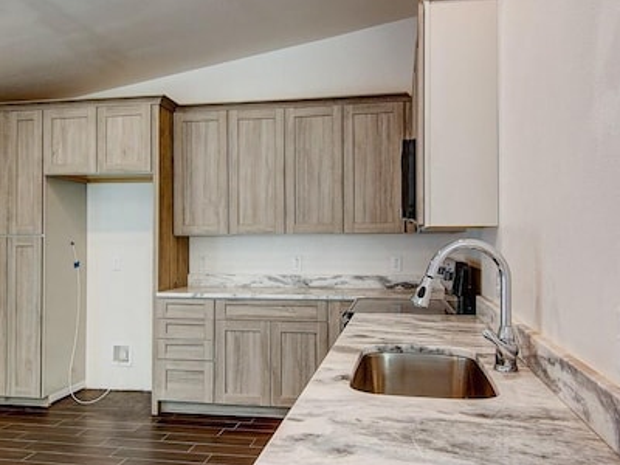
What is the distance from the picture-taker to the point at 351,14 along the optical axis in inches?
158

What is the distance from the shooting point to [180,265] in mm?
4416

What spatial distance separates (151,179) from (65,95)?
1.04m

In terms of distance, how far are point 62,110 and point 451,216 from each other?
10.6 ft

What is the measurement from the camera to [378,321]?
2361mm

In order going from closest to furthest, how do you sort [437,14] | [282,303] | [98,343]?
1. [437,14]
2. [282,303]
3. [98,343]

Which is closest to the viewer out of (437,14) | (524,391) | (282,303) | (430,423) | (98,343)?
(430,423)

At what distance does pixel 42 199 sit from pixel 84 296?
94 cm

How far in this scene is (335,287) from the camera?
4359 mm

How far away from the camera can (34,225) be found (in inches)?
163

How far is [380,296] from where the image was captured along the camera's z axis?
3991mm

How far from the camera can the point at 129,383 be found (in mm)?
4624

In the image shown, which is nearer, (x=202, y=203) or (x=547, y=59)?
(x=547, y=59)

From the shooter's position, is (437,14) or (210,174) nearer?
(437,14)

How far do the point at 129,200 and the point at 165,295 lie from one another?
3.38 ft

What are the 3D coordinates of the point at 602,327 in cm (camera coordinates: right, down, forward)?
(57, 18, 109)

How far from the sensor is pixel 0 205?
4179 mm

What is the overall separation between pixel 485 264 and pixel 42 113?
11.2 ft

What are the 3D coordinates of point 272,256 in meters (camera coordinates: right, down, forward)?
(-0.31, 0.20, 4.51)

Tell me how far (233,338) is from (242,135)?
5.01 feet

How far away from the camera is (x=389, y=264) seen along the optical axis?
4337 millimetres

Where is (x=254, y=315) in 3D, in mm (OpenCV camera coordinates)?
(-398, 594, 3957)
